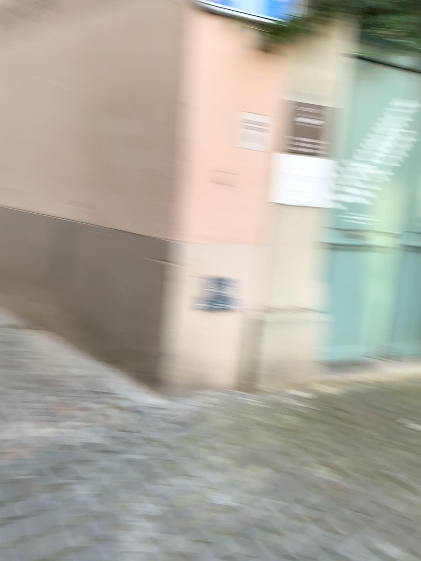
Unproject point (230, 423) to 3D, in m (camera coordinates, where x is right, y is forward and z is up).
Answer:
(0.11, 2.45, -0.78)

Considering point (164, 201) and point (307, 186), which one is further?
point (307, 186)

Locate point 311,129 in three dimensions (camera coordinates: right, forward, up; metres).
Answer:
(0.56, 2.58, 0.81)

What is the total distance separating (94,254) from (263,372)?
4.04ft

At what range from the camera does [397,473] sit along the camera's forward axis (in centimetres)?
213

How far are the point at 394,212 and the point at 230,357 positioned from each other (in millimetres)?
1448

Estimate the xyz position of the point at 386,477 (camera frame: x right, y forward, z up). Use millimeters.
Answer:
(791, 2088, -913)

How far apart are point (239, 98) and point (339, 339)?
1627mm

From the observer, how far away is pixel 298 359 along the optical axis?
287 centimetres

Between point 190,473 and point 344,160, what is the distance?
6.83 feet

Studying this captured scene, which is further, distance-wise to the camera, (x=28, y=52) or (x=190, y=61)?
(x=28, y=52)

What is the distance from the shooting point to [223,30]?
8.02 ft

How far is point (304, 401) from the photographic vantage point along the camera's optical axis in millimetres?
2762

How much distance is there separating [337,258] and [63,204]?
70.2 inches

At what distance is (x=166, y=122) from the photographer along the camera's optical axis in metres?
2.45

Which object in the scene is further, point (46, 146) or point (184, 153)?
point (46, 146)

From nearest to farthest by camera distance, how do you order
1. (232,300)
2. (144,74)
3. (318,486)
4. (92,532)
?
1. (92,532)
2. (318,486)
3. (144,74)
4. (232,300)

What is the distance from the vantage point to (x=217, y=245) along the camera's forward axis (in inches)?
107

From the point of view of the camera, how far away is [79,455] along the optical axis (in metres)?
2.08

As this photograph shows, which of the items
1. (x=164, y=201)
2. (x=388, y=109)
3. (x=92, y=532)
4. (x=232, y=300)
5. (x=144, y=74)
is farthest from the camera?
(x=388, y=109)

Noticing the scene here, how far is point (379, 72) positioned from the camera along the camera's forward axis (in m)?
3.02

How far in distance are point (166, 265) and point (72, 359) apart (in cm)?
91

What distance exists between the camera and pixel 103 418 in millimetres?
2398
